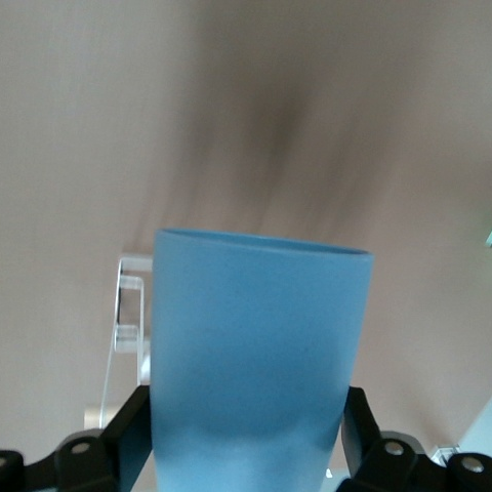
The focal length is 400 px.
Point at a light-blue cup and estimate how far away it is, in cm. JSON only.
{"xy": [256, 315], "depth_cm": 10.2}
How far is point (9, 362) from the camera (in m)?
0.501
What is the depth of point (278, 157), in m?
0.447
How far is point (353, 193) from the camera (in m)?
0.498
